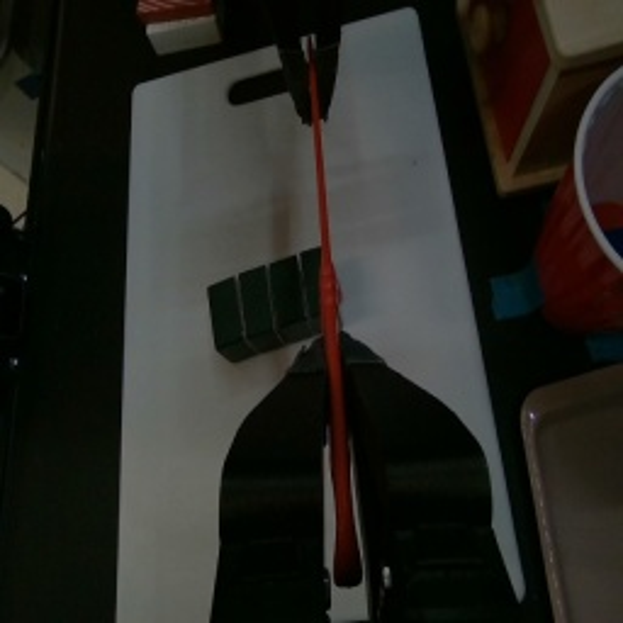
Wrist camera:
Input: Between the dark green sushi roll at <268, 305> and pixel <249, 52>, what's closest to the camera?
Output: The dark green sushi roll at <268, 305>
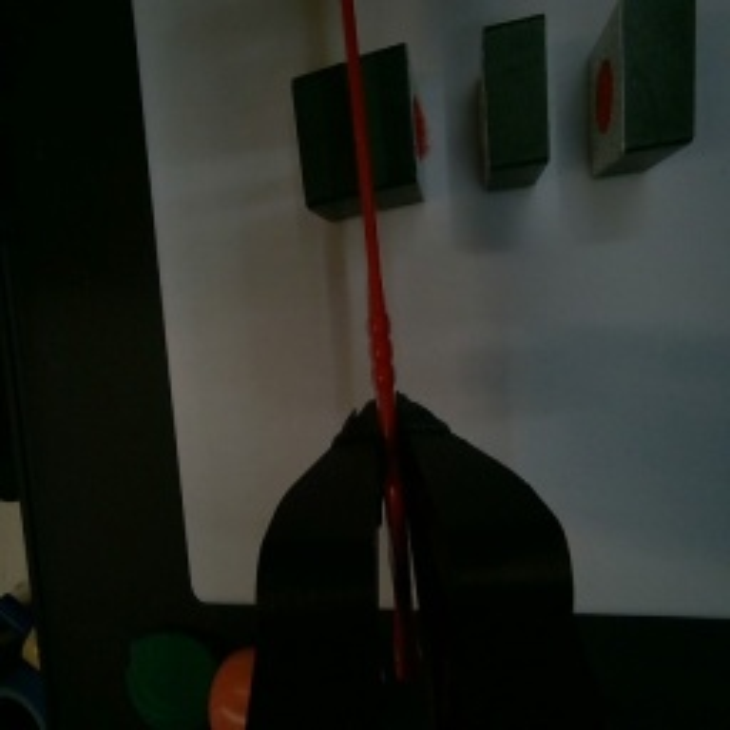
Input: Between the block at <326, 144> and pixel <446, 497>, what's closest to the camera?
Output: Pixel <446, 497>
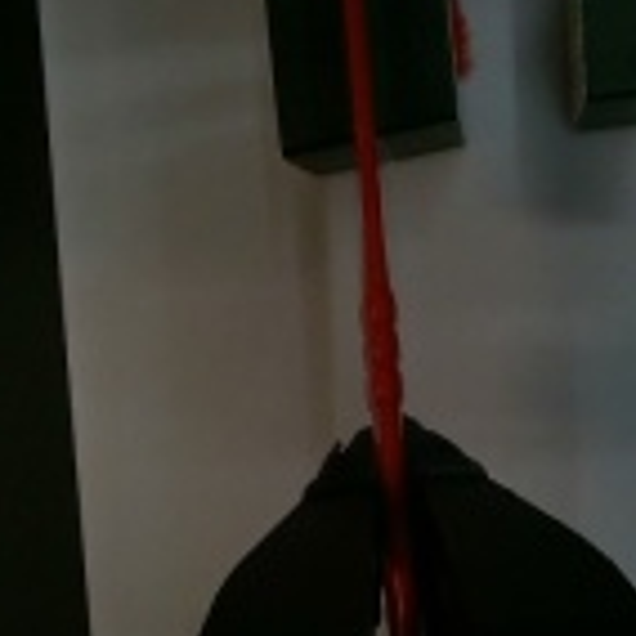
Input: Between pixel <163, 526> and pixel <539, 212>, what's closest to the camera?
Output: Pixel <539, 212>
